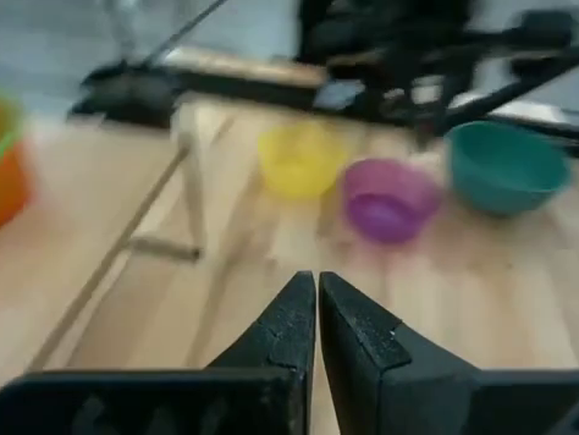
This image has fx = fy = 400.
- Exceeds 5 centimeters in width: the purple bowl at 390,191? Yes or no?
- Yes
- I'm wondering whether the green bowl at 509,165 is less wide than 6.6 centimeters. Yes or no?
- No
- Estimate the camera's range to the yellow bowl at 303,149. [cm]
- Around 59.3 centimeters
